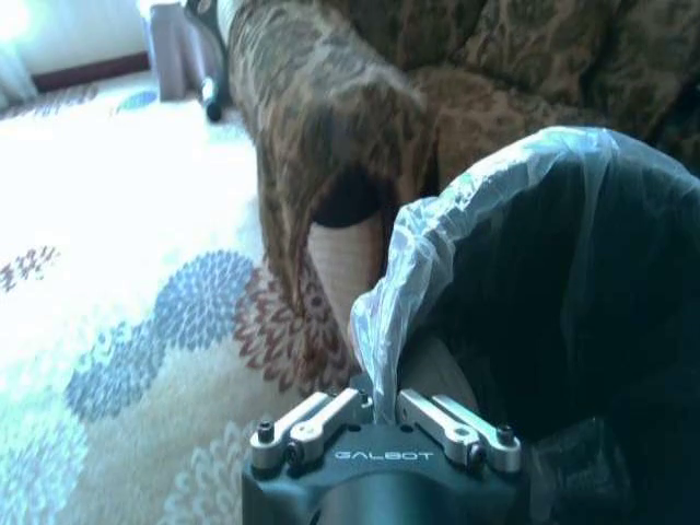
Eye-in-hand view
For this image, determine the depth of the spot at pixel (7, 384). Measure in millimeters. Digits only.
969
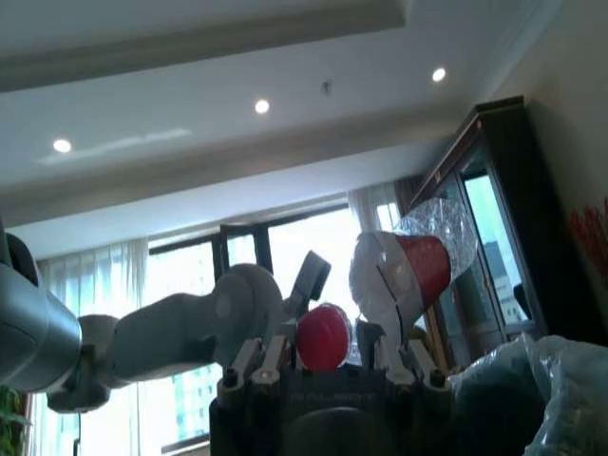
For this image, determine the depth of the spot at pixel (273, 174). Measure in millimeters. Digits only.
2988
